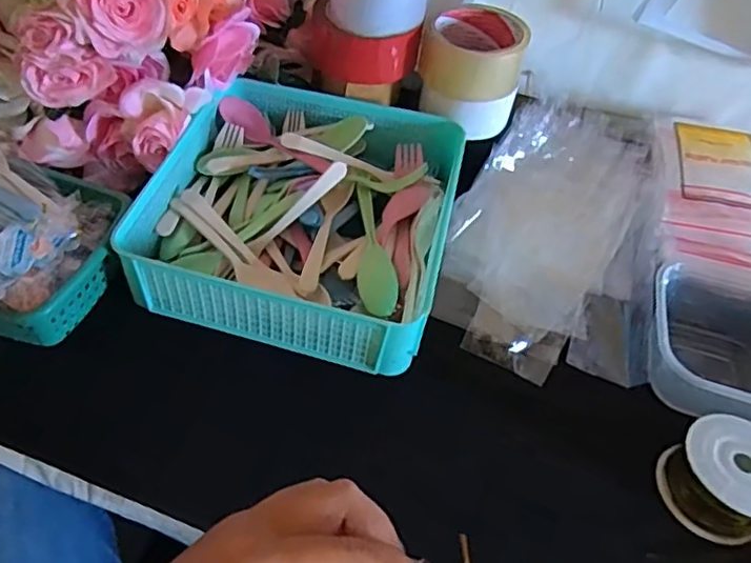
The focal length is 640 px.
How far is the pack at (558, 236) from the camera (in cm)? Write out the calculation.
Opposite edges: (612, 115), (519, 337)
Real size: about 22.0 cm
Size in pixels = sqrt((612 - 519)^2 + (337 - 115)^2) = 241 px
Distance from the camera = focal length * real size / size in pixels = 640 * 22.0 / 241 = 58.4 cm
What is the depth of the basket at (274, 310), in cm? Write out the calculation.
Opposite edges: (122, 218), (433, 303)
Real size: about 28.8 cm
Size in pixels = sqrt((433 - 122)^2 + (303 - 218)^2) = 322 px
Distance from the camera = focal length * real size / size in pixels = 640 * 28.8 / 322 = 57.2 cm
